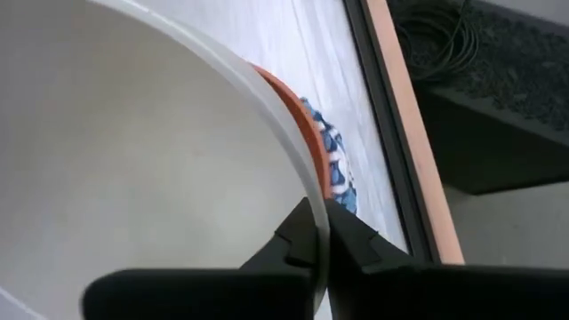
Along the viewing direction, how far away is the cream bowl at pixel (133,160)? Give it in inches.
5.0
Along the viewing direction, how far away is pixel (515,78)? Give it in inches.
21.9
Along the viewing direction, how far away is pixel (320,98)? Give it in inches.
12.6
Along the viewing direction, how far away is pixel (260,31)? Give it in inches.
13.8
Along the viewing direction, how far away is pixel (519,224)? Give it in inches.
39.7
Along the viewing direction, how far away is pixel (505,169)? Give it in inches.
27.4
